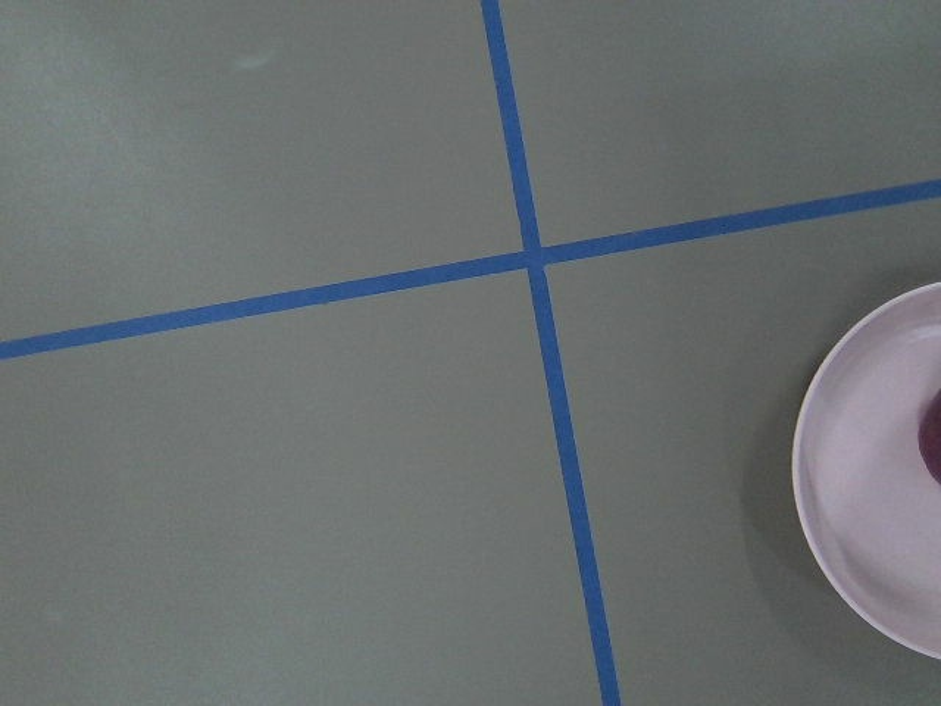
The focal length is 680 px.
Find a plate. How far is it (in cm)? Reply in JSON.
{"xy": [868, 493], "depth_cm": 37.4}
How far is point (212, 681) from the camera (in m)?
0.392
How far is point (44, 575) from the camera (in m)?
0.399
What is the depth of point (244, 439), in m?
0.397
